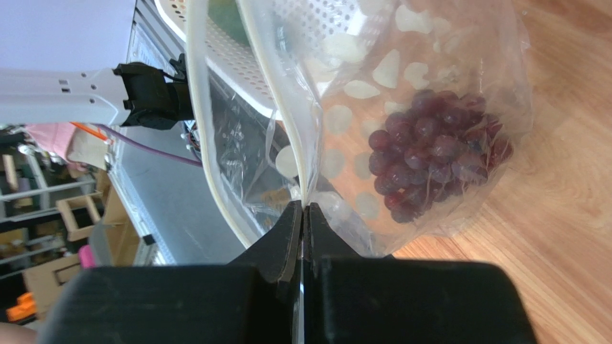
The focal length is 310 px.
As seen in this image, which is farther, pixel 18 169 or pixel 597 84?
pixel 18 169

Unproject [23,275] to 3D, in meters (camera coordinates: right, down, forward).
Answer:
(-2.777, 1.048, 3.048)

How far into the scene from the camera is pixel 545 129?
24.5cm

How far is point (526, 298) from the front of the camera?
277 mm

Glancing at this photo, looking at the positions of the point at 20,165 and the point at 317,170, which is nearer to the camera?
the point at 317,170

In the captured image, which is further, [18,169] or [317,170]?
[18,169]

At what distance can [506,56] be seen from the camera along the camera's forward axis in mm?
252

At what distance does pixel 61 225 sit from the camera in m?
3.849

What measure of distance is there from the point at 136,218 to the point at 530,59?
3.110 feet

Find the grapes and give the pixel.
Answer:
(434,154)

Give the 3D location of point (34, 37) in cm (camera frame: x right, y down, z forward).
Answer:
(-50.8, -25.3, 58.1)

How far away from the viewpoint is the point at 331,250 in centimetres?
8.6

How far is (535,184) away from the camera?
256mm

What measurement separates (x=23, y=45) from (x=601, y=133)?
85.7cm

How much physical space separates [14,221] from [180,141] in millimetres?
4350

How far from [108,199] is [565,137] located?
1.307m

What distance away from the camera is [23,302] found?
2.932 meters

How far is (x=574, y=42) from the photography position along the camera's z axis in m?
0.225
